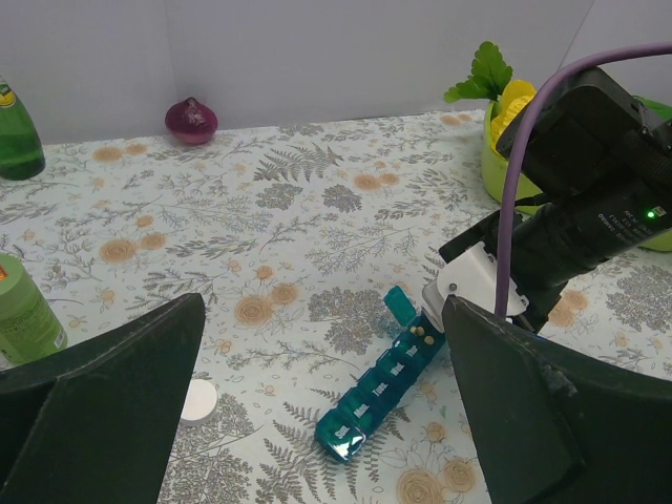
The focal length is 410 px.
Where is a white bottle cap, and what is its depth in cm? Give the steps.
Location: (200, 408)
Endpoints: (195, 425), (206, 380)
Span in pixels = √((206 − 195)² + (425 − 380)²) = 46 px
Real span ≈ 3.9 cm
Depth = focal length × real span ÷ span in pixels = 410 × 3.9 ÷ 46 = 34.8 cm
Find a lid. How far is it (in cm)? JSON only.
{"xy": [17, 286], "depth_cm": 31.8}
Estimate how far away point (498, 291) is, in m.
0.253
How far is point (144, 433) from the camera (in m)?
0.103
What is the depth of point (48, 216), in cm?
50.6
